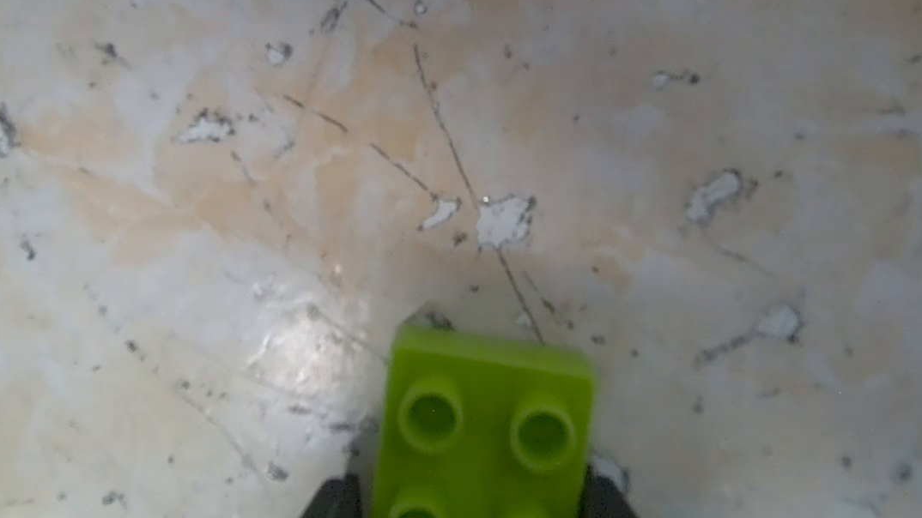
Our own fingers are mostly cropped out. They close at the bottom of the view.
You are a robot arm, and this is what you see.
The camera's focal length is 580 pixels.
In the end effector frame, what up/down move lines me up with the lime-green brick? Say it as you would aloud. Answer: up eighteen millimetres
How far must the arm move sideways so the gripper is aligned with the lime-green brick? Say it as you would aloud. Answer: right five millimetres
